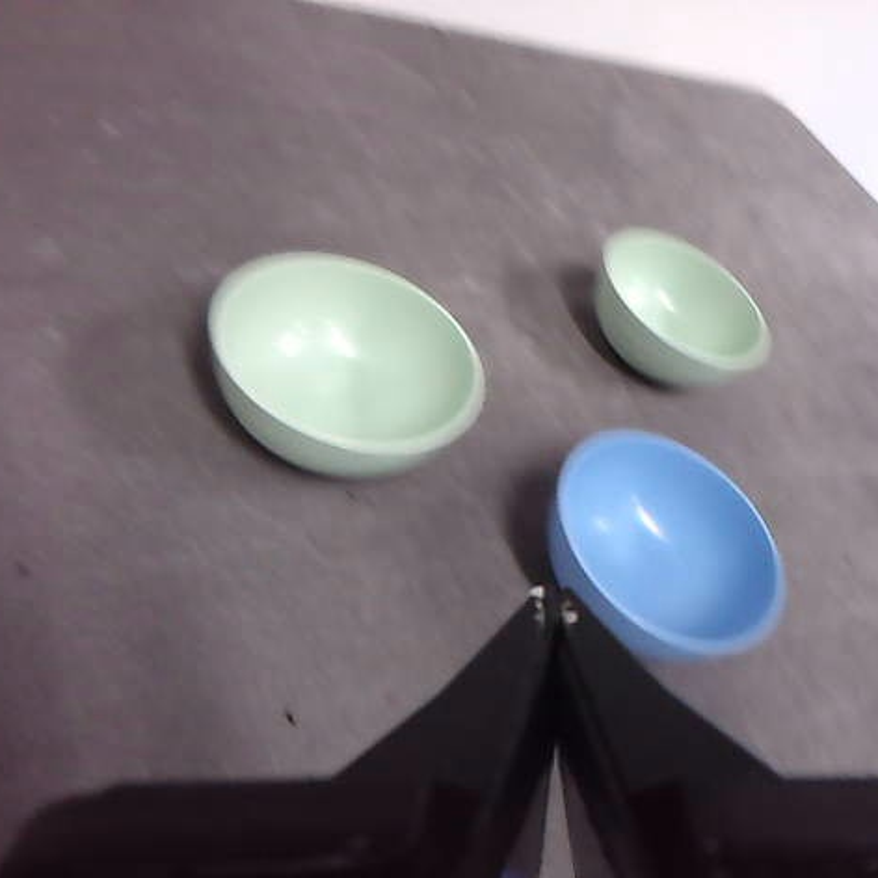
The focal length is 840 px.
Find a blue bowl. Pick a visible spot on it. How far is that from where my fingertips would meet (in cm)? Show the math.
Where the fingertips would meet: pixel (552, 618), depth: about 13.3 cm
Blue bowl: pixel (657, 540), depth: about 50.8 cm
Ahead = object depth - fingertip depth = 50.8 - 13.3 = 37.5 cm
Right of the fingertips: about 6.3 cm
Down from the fingertips: about 2.9 cm
Straight-line distance = sqrt(ahead^2 + right^2 + down^2) = sqrt(37.5^2 + 6.3^2 + 2.9^2) = 38.1 cm
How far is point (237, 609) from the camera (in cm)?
37.7
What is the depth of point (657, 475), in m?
0.507
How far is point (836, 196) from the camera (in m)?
1.054
